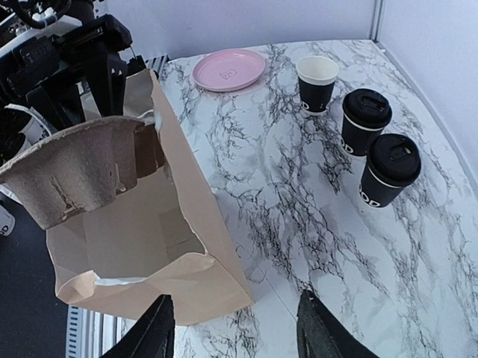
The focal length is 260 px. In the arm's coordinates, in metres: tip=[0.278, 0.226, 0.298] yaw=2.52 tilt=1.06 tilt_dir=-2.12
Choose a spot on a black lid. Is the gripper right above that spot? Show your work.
Black lid: at (366, 106)
Where the gripper would land: (258, 324)
Error right in the image ≈ 0.201 m
Error up in the image ≈ 0.294 m
Image right, in the arm's axes = (cos(yaw), sin(yaw)) = (cos(2.52), sin(2.52)) = (-0.813, 0.582)
Image up, in the arm's axes = (-sin(yaw), cos(yaw)) = (-0.582, -0.813)
Move = error right × image right + error up × image up = 0.201 × (-0.813, 0.582) + 0.294 × (-0.582, -0.813) = (-0.335, -0.122) m
New position = tip + move = (0.278, 0.226) + (-0.335, -0.122) = (-0.057, 0.104) m
Length of the move = √((-0.335)² + (-0.122)²) = 0.357 m
Lined up (within 0.02 m)? 0.357 ≥ 0.02, so no
